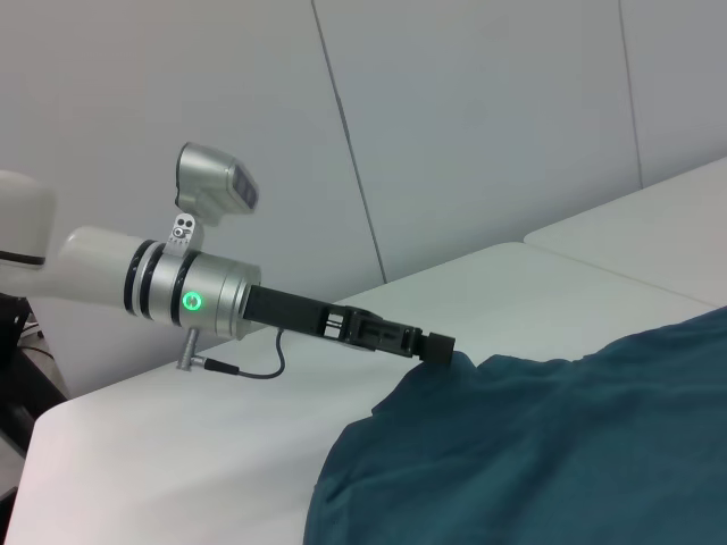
<question>Point (x=44, y=362) and point (x=266, y=310): which one is nearer to the camera?</question>
<answer>point (x=266, y=310)</answer>
<question>Point (x=289, y=307) and point (x=318, y=132): which one is nearer to the camera?</question>
<answer>point (x=289, y=307)</answer>
<question>Point (x=67, y=443) and point (x=394, y=474): which one is nearer to the camera?</question>
<answer>point (x=394, y=474)</answer>
<question>Roughly how far is point (x=44, y=362) from point (x=318, y=132) in the actual scene? In cm, please.</question>
<answer>158.4 cm</answer>
<question>How far does point (x=328, y=442) lie from the point of view of this shot? In cm, please.</question>
<answer>54.9 cm</answer>
<question>Distance of point (x=67, y=443) relative to point (x=266, y=310)? In cm, please.</question>
<answer>33.6 cm</answer>
